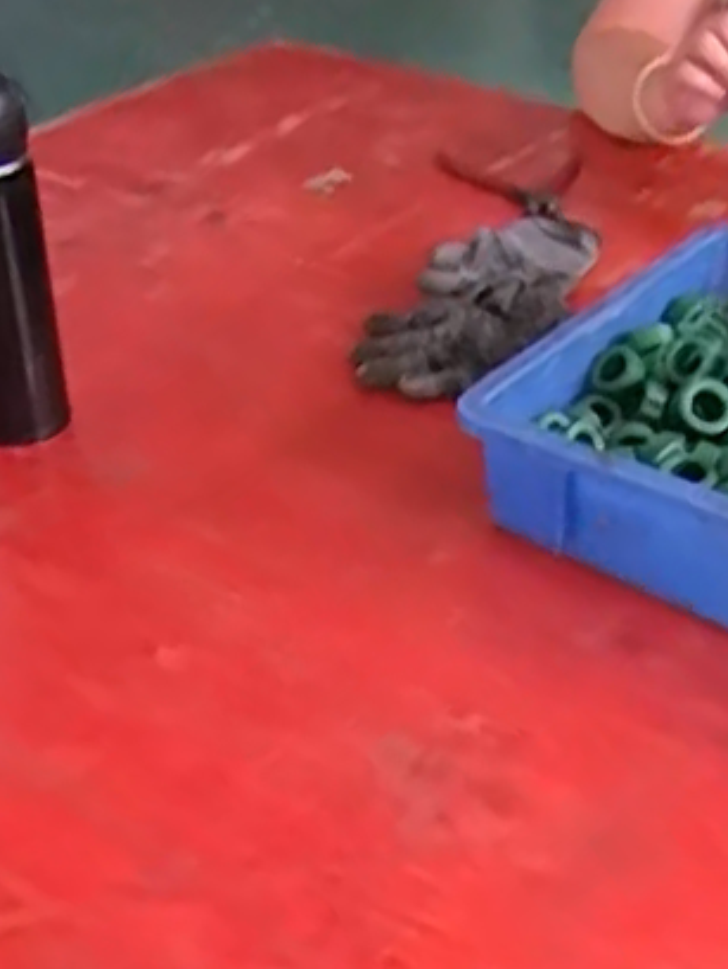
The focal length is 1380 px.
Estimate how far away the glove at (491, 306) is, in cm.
96.5
